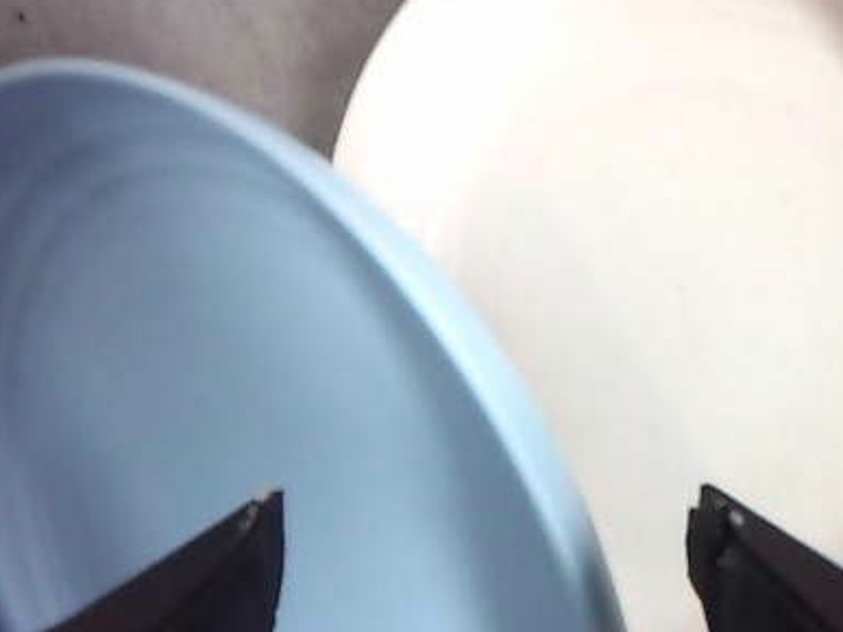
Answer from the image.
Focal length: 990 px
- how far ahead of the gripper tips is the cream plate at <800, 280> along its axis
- 9.2cm along the approach axis.
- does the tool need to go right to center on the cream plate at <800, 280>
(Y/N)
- Y
